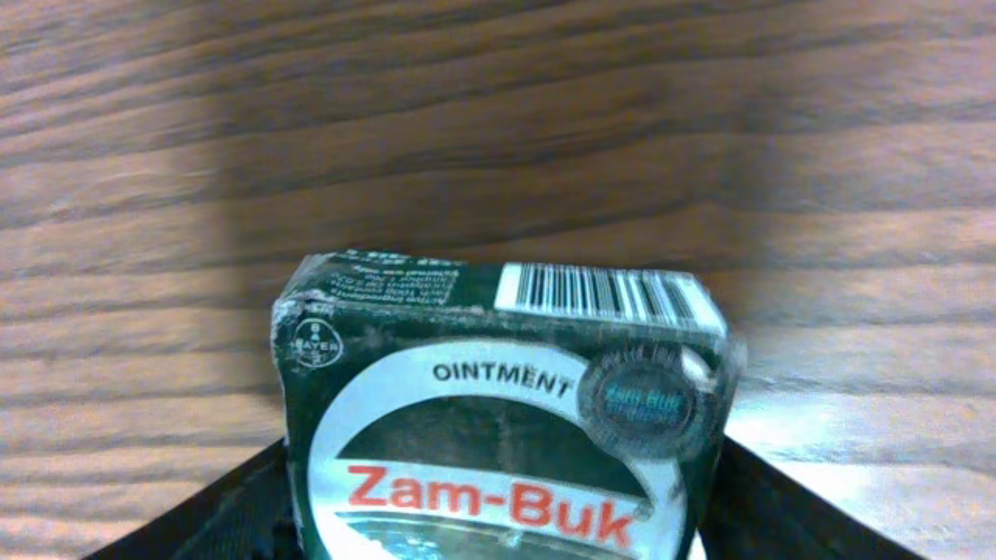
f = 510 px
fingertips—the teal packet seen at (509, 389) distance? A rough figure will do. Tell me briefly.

Approximately 3 cm.

